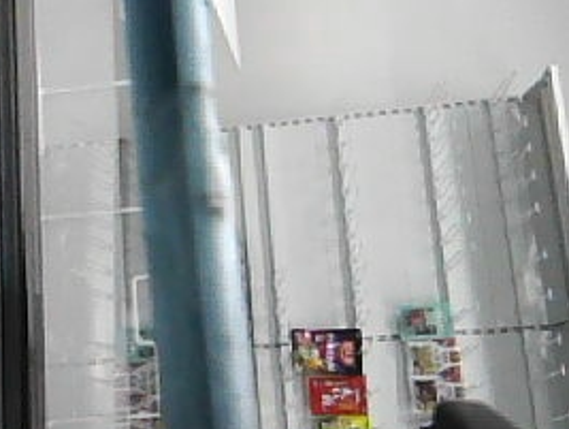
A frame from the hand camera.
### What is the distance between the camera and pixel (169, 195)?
Pixel (169, 195) sits about 112 mm away.

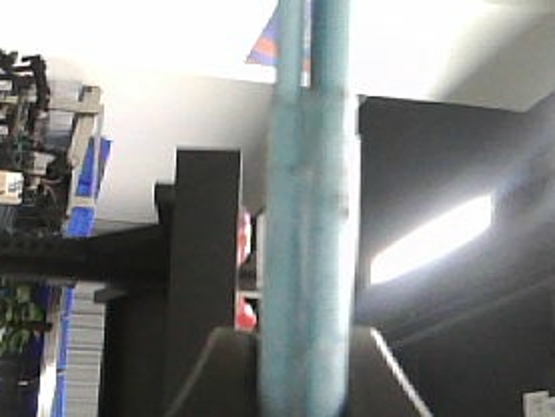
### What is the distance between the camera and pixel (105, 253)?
Pixel (105, 253) sits about 1847 mm away.

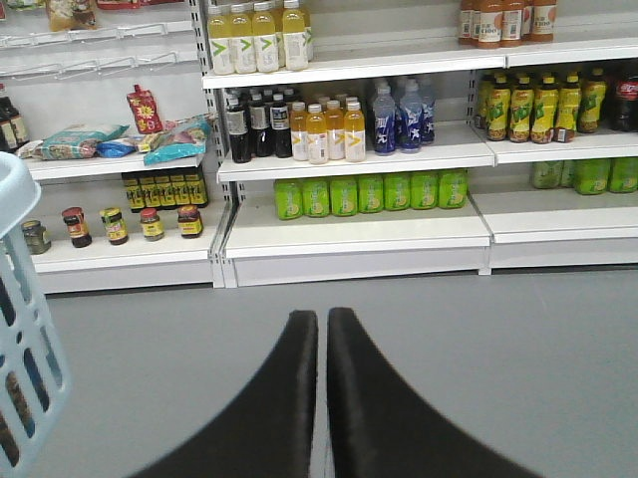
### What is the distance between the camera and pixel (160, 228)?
Pixel (160, 228) sits about 1774 mm away.

